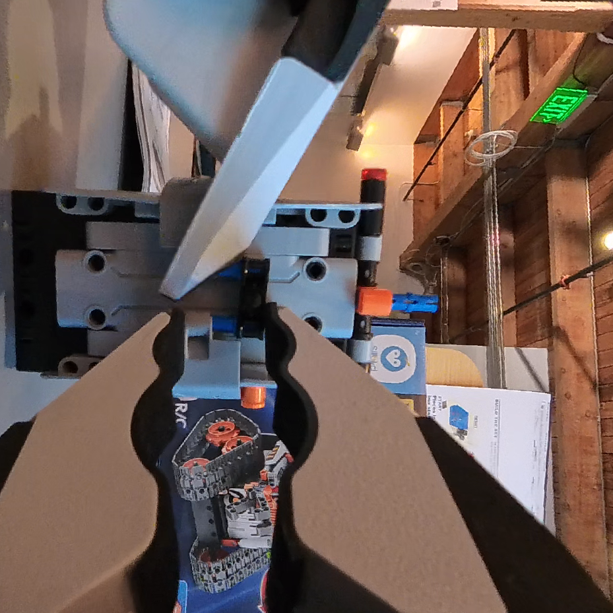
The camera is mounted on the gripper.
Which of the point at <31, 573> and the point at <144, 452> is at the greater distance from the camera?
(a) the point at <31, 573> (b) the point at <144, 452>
b
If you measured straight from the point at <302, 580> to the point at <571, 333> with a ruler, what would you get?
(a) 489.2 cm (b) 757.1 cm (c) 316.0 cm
a
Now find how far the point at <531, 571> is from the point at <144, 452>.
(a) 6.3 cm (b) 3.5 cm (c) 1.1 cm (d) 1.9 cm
a
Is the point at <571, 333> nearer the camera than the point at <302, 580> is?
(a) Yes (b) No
b
